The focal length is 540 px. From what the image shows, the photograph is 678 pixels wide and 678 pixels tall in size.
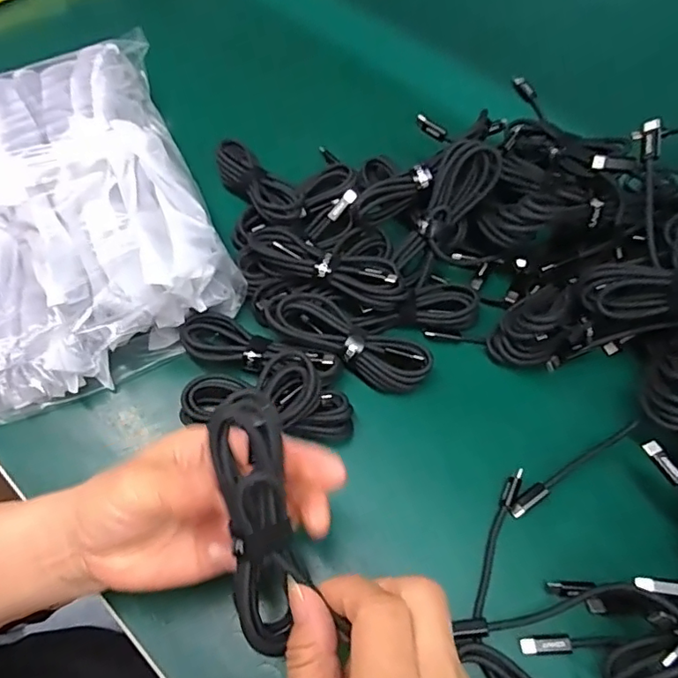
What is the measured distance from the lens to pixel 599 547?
319 mm

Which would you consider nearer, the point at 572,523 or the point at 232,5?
the point at 572,523

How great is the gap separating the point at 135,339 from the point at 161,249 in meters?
0.079

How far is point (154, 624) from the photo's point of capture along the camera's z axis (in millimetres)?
304

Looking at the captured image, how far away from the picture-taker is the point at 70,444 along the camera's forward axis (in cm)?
37.1

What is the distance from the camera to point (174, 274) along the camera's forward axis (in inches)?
13.14

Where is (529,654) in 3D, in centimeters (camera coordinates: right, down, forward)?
(10.4, 17.4, 29.3)

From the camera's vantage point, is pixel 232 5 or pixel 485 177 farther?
pixel 232 5

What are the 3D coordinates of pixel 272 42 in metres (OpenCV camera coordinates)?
(-0.081, -0.352, 0.672)

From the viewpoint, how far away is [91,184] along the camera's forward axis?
1.185 feet

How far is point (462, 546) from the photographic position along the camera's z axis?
0.348 m

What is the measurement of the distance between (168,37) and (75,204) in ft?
1.316

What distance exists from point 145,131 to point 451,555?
364mm

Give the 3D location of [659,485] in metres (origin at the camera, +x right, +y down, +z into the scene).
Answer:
(0.188, 0.087, 0.325)

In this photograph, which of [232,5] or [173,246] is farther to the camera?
[232,5]

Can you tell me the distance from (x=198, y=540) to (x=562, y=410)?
0.257 metres

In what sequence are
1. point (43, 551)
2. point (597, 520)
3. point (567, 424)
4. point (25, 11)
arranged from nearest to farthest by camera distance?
point (43, 551), point (597, 520), point (567, 424), point (25, 11)

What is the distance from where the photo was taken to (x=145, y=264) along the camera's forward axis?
0.327 metres

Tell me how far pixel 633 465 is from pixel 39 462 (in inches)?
15.39

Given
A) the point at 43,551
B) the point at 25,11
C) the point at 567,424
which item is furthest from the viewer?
the point at 25,11

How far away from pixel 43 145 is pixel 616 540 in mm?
453

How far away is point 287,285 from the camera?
394mm

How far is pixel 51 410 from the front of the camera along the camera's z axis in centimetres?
36.4
